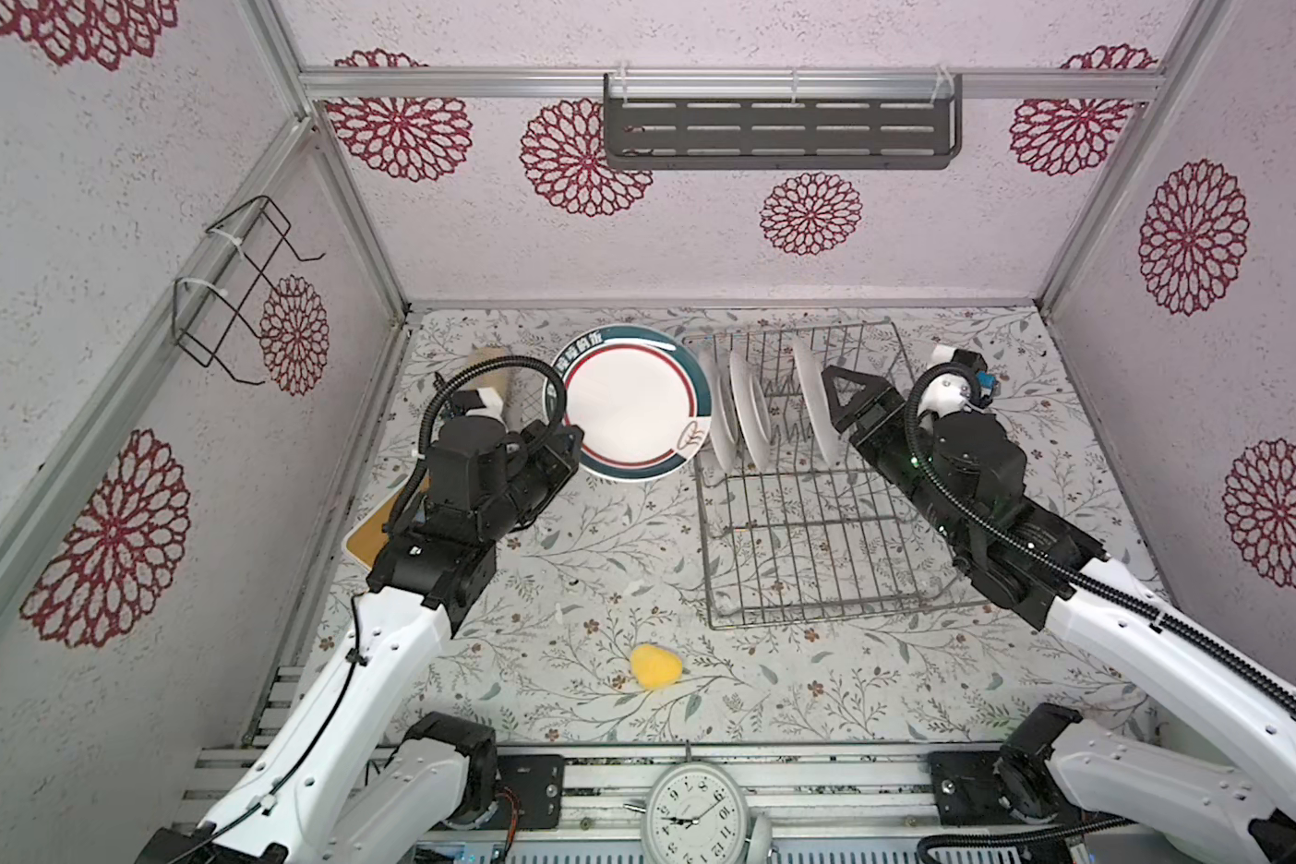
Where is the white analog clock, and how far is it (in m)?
(695, 812), 0.709 m
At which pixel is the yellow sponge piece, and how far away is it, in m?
(655, 667), 0.828 m
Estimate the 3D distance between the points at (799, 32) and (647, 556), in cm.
72.9
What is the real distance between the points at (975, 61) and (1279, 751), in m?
0.840
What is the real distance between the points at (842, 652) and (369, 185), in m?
0.970
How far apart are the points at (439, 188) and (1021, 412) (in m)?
0.990
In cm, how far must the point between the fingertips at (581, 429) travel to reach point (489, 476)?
20.4
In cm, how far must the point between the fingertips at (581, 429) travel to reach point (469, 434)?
20.5
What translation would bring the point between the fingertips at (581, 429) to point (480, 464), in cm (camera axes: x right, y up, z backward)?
-5.1, -1.2, 20.7
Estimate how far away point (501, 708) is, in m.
0.817
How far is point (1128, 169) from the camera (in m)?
1.036
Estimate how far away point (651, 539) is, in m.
0.953
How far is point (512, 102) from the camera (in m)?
0.983
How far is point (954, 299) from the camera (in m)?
1.275
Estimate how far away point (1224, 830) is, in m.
0.492
